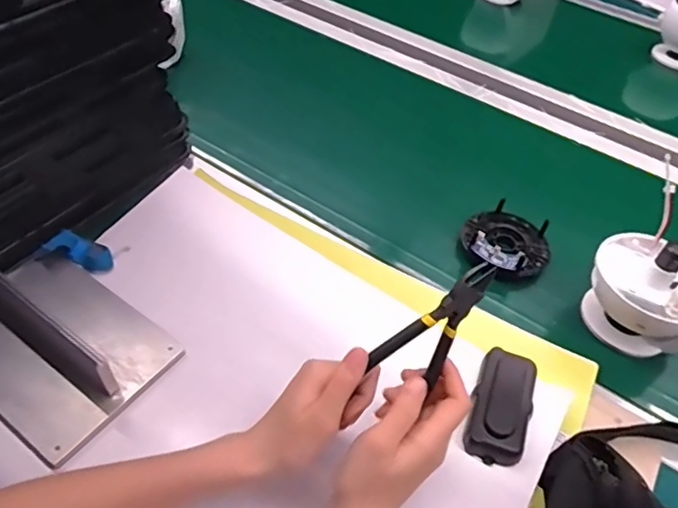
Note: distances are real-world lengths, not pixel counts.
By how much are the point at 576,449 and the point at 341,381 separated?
214 millimetres

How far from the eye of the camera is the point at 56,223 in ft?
1.916

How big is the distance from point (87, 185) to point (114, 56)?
144mm

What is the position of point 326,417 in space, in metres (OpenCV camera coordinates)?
(-0.008, 0.114, 0.383)

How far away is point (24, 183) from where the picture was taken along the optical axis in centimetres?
52.3

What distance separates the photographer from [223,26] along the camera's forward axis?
3.333 ft

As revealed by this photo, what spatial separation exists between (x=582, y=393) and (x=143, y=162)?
1.762 ft

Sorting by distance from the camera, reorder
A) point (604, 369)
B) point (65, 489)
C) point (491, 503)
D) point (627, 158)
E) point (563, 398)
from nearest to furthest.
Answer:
point (65, 489), point (491, 503), point (563, 398), point (604, 369), point (627, 158)

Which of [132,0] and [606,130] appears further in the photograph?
[606,130]

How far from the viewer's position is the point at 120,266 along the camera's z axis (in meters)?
0.582

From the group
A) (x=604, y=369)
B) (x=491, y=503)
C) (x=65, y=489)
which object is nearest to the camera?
(x=65, y=489)

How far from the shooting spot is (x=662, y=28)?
1.032 meters

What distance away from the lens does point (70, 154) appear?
550mm

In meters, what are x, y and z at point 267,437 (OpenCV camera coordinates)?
(-0.051, 0.132, 0.393)

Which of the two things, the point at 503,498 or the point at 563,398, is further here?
the point at 563,398

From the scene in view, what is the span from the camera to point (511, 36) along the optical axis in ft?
4.062

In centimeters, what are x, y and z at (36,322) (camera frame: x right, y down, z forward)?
(-29.8, 6.7, 53.9)

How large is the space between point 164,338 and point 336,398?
21.6 centimetres

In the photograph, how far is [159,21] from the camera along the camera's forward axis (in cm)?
54.9

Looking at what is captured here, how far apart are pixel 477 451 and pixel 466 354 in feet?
0.302

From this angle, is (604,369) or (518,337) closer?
(518,337)

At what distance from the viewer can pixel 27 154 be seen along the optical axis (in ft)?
1.670

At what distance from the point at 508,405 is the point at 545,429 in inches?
1.57
